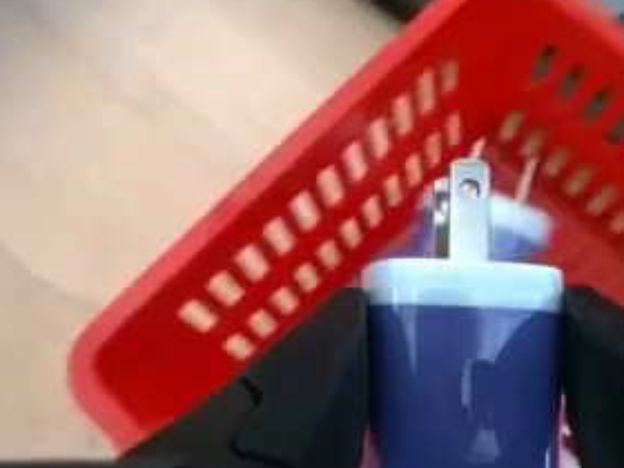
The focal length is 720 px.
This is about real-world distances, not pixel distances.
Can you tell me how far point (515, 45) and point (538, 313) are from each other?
0.225ft

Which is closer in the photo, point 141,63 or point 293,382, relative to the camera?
point 293,382

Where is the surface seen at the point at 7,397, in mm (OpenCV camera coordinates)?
(-70, 38, 179)

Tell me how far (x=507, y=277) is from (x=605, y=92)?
61 mm

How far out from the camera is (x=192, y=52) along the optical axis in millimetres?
200

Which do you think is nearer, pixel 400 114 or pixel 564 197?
pixel 400 114

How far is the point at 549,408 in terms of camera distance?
0.096 m

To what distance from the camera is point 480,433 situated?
9.5 centimetres

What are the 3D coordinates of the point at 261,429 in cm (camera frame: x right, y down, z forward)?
(-0.4, 1.7, 6.6)

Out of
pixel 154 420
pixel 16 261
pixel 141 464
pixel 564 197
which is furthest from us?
pixel 16 261

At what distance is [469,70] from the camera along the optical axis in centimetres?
14.4

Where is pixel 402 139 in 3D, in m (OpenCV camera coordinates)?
(0.019, -0.019, 0.144)

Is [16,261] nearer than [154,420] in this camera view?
No

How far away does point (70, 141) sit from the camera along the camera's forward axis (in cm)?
19.6

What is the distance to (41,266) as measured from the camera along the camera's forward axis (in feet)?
0.615

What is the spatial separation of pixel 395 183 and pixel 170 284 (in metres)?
0.056

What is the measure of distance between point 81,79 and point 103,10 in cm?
2.2

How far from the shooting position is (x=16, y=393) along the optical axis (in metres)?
0.180

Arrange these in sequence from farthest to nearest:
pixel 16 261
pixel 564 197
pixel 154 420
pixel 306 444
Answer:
pixel 16 261 → pixel 564 197 → pixel 154 420 → pixel 306 444

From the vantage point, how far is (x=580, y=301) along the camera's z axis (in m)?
0.096

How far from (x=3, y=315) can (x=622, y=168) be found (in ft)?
0.488

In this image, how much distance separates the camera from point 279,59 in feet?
0.646
